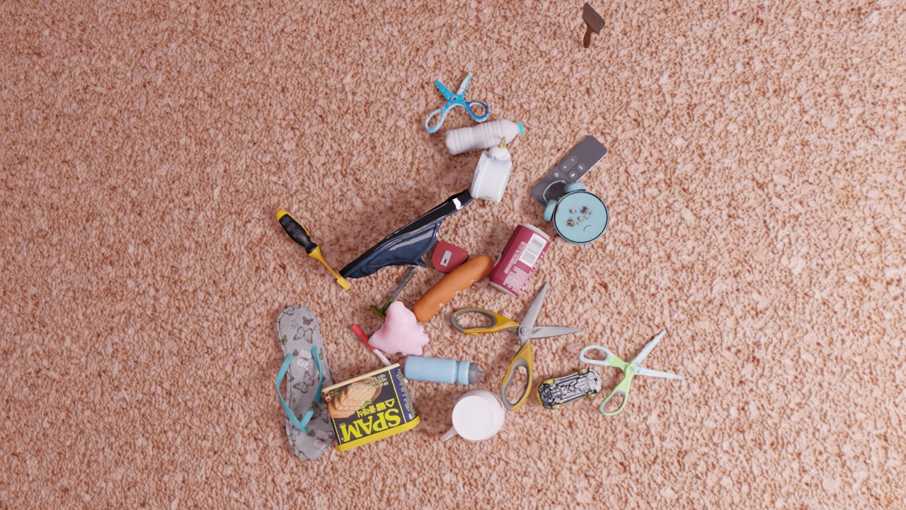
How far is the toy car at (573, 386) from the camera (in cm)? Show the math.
Opposite edges: (539, 398), (600, 377)
Actual size across the view ≈ 10.4 cm
Apparent size = √((600 - 539)² + (398 - 377)²) = 65 px
Focal length ≈ 650 px
Distance = focal length · actual size / apparent size = 650 · 10.4 / 65 = 104.0 cm
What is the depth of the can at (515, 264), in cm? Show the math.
Opposite edges: (537, 228), (501, 290)
Actual size across the view ≈ 12.0 cm
Apparent size = √((537 - 501)² + (290 - 228)²) = 72 px
Distance = focal length · actual size / apparent size = 650 · 12.0 / 72 = 108.3 cm
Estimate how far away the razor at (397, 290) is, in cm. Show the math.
Opposite edges: (414, 266), (378, 316)
Actual size across the view ≈ 10.7 cm
Apparent size = √((414 - 378)² + (316 - 266)²) = 62 px
Distance = focal length · actual size / apparent size = 650 · 10.7 / 62 = 112.2 cm
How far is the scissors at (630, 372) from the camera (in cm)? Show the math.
Opposite edges: (599, 410), (683, 377)
Actual size across the view ≈ 14.4 cm
Apparent size = √((683 - 599)² + (410 - 377)²) = 90 px
Distance = focal length · actual size / apparent size = 650 · 14.4 / 90 = 104.0 cm
